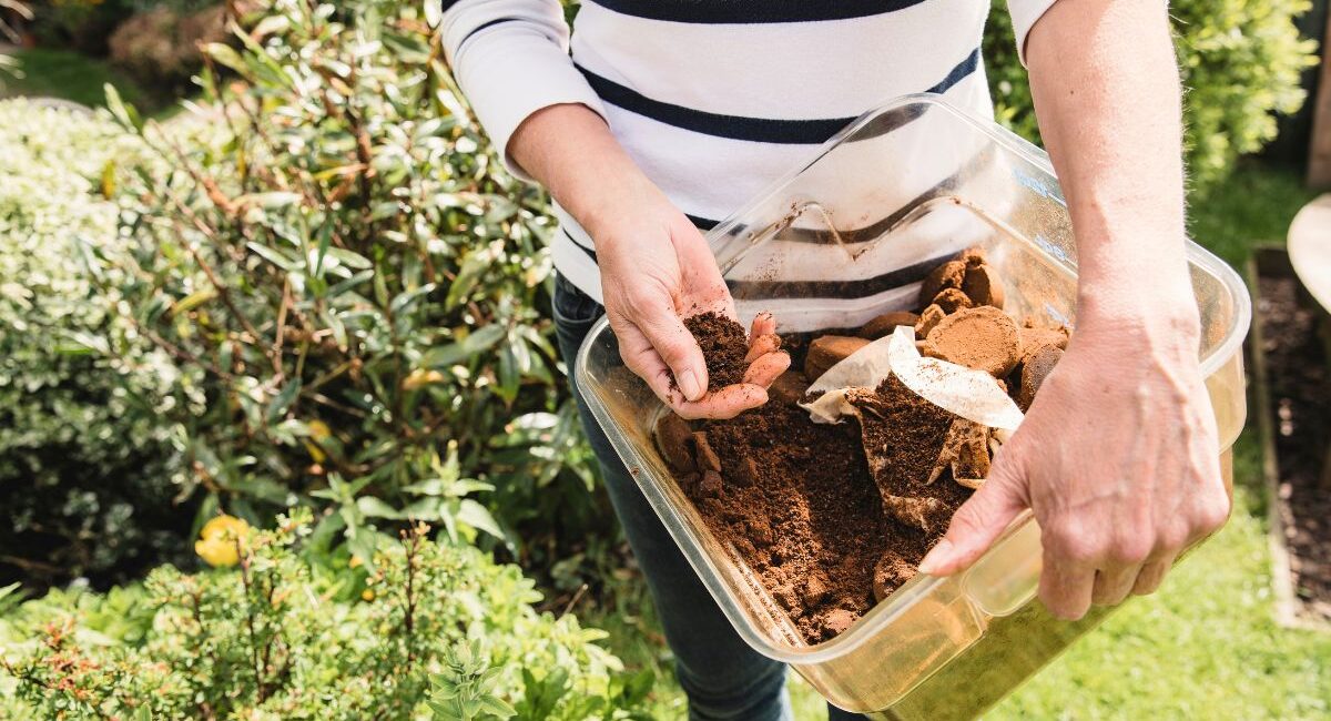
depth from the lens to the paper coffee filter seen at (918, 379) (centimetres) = 82.4
